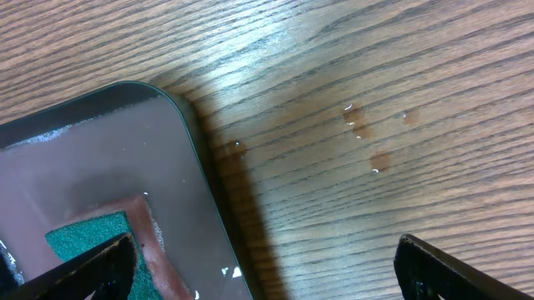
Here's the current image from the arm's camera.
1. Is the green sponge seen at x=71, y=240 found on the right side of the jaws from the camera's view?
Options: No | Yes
No
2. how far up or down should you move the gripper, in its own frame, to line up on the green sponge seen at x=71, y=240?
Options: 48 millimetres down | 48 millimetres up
48 millimetres down
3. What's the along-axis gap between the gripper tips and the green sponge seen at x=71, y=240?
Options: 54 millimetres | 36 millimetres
54 millimetres
